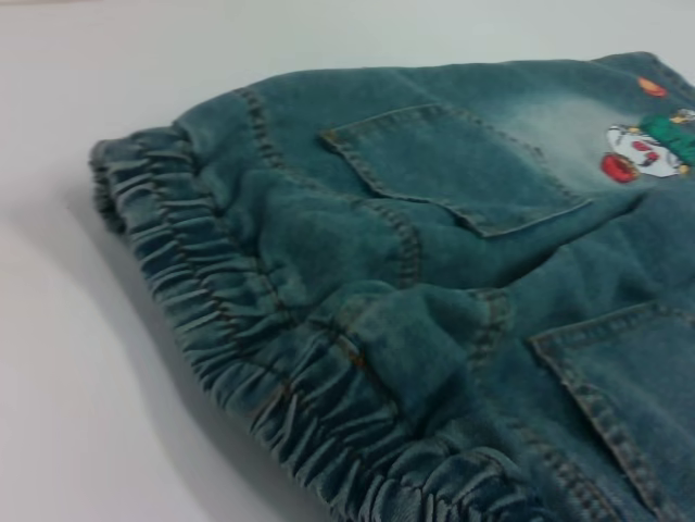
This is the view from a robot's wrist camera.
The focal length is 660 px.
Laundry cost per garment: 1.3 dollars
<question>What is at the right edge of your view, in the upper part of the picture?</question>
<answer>It is a colourful cartoon-like decoration in white, red and green on the fabric.</answer>
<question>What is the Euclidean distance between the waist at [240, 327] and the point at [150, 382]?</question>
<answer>0.037 metres</answer>
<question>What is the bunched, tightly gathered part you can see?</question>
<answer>It is the elastic waistband of a denim garment.</answer>
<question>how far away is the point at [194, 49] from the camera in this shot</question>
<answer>0.393 metres</answer>
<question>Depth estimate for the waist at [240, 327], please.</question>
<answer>0.246 metres</answer>
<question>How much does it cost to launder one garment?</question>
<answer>1.3 dollars</answer>
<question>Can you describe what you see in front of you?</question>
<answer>I see a blue denim garment with a gathered elastic waistband, stitched patch pockets and a colourful decoration, lying on a white surface.</answer>
